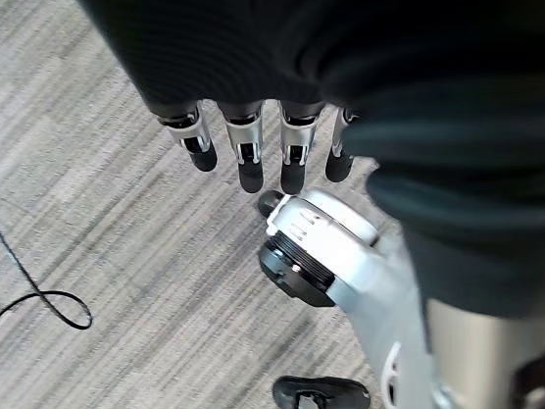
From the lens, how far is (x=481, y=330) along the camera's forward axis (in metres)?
0.077

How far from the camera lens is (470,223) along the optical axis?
0.203 feet

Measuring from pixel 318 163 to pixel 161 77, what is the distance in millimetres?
491

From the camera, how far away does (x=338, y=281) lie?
249mm

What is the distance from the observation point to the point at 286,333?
52.5 cm

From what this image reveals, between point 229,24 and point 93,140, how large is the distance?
1.933 feet

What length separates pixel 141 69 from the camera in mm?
88

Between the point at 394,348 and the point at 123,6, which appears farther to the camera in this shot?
the point at 394,348

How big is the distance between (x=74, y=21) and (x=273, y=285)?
1.923ft

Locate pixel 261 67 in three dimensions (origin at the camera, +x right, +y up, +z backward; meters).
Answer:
(-0.003, 0.035, -0.082)

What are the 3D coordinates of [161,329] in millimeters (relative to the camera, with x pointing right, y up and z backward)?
(-199, -223, -540)

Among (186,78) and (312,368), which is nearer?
(186,78)

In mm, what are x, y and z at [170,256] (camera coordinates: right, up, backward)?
(-183, -94, -548)

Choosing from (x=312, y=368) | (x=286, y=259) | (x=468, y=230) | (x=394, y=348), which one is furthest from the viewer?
(x=312, y=368)

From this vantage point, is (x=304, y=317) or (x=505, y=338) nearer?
(x=505, y=338)

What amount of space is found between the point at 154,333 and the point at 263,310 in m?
0.200

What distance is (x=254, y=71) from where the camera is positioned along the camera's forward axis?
83 millimetres

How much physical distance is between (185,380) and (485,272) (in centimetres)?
58.3

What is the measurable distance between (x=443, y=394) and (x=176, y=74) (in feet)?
0.420

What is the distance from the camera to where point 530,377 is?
0.081 metres

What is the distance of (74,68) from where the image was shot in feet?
1.873

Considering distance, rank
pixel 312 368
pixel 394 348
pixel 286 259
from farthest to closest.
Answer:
pixel 312 368 > pixel 286 259 > pixel 394 348

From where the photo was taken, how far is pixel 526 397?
8.3cm
